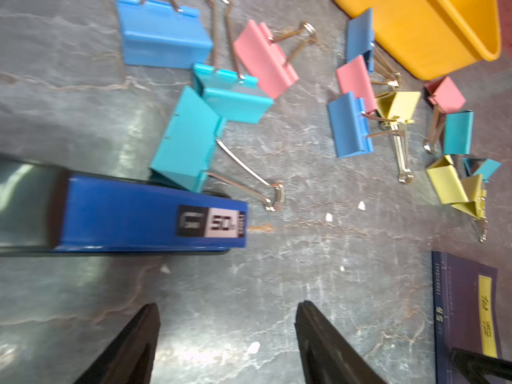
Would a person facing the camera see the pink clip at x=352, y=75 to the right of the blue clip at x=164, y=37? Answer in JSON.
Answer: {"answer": "no"}
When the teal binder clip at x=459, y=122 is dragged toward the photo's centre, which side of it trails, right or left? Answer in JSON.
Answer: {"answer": "right"}
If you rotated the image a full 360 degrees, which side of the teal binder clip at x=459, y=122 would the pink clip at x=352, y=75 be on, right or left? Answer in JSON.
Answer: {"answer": "left"}
